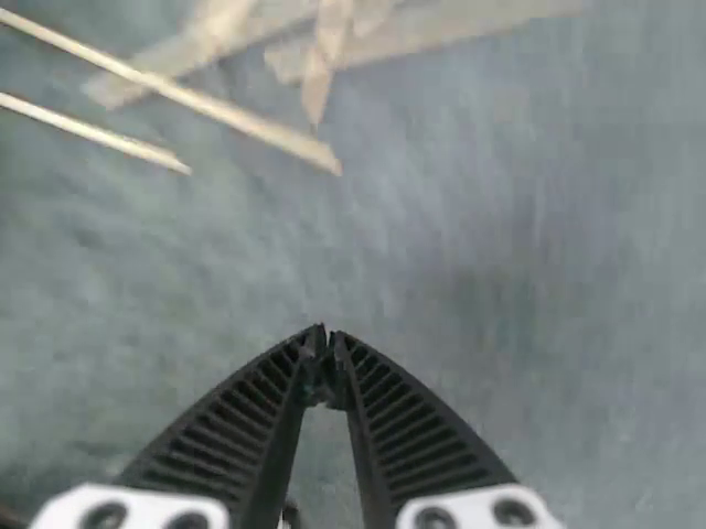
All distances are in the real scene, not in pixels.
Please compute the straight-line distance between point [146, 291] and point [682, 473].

Close to 0.309 m.

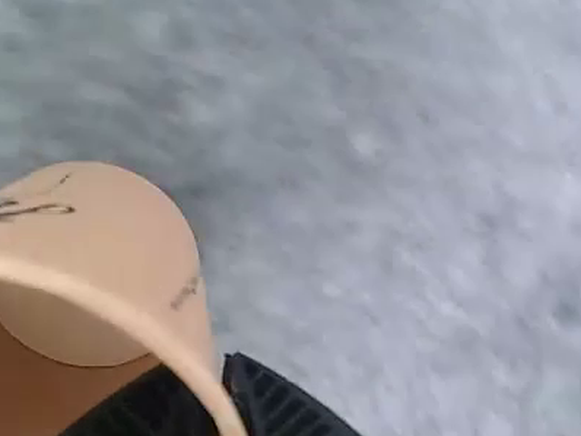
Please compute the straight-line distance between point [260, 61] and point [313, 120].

Close to 0.020 m.

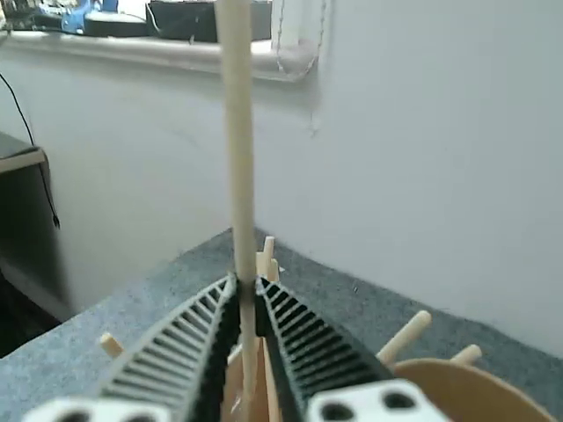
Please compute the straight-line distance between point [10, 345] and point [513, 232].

Close to 1.301 m.

